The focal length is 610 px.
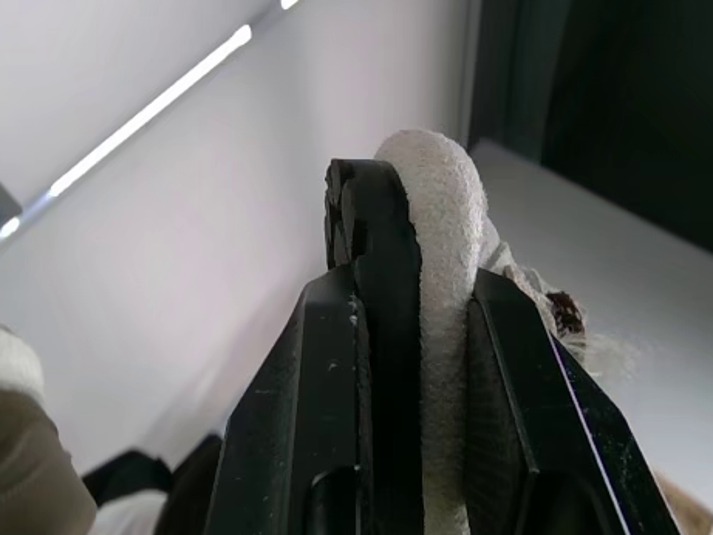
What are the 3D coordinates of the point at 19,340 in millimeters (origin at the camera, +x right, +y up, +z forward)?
(-137, -30, 246)

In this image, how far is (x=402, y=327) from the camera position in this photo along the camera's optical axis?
0.082 meters

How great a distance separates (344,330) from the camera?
2.93 inches

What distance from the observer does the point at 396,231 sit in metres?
0.086

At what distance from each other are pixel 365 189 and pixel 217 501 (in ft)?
0.161

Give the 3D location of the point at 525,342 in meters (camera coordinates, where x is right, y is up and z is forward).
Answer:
(0.020, -0.009, 0.074)

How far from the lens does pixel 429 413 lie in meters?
0.082

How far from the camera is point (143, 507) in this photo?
37.20 inches

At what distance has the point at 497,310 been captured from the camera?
0.079 metres

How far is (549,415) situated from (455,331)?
0.019 meters

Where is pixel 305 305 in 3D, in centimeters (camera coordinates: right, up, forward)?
(-0.6, -0.5, 7.8)

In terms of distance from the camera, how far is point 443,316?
83mm

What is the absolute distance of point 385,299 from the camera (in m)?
0.082

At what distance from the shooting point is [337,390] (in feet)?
0.219

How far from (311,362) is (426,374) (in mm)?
19

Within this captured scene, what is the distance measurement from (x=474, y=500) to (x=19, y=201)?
110.9 centimetres
